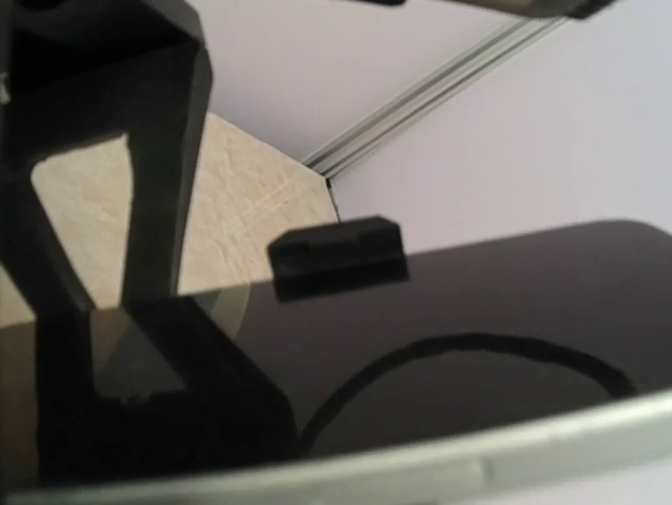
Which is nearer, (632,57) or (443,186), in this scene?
(632,57)

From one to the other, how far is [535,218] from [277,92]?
1.153ft

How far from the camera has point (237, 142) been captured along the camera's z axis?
2.376ft

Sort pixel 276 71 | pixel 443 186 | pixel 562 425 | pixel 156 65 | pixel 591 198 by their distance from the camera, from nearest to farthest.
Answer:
pixel 562 425 → pixel 156 65 → pixel 591 198 → pixel 276 71 → pixel 443 186

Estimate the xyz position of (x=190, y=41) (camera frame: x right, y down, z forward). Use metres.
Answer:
(-0.029, -0.042, 0.121)

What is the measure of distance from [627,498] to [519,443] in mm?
646

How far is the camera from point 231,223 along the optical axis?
630mm

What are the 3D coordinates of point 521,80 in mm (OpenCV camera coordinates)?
(240, -221, 787)

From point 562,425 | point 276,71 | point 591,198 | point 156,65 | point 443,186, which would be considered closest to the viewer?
point 562,425

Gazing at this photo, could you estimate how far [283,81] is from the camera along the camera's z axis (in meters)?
0.77

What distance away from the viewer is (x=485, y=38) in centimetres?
79.9

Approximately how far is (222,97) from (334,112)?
0.17 meters

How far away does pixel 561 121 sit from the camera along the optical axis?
742 mm

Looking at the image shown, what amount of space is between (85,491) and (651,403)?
6.1 centimetres

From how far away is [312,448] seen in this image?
65mm

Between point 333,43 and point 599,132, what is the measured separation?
13.10 inches

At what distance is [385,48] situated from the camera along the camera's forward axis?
30.27 inches

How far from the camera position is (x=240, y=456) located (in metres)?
0.07

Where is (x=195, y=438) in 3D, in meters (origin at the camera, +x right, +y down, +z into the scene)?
(-0.016, 0.021, 0.071)

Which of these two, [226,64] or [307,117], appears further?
[307,117]

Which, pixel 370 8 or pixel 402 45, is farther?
pixel 402 45

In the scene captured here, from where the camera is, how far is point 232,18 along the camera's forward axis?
660mm
